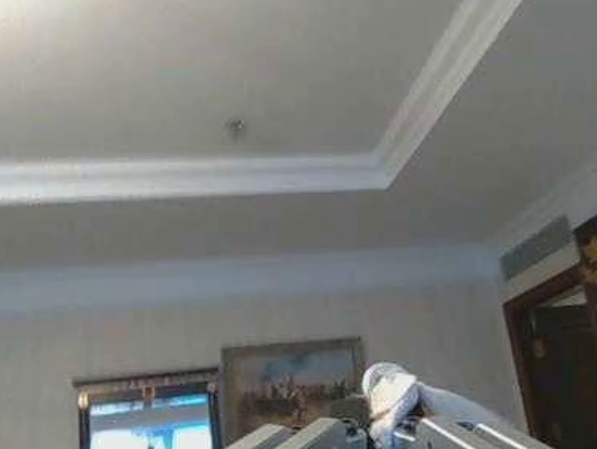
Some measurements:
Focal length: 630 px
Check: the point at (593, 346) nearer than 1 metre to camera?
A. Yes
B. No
B
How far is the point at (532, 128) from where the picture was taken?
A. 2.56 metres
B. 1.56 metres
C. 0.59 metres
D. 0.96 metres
A
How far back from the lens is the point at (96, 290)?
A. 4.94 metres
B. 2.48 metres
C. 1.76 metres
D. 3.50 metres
D
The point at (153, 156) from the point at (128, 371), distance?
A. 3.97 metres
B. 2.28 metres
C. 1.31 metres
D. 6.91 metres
C
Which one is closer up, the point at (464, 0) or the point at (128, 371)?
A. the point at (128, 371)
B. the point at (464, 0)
B
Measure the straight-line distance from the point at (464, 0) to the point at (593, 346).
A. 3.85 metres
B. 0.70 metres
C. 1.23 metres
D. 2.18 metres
D
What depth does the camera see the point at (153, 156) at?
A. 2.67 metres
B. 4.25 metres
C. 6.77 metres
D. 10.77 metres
A
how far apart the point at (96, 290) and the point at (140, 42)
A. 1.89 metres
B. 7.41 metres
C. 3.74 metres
A
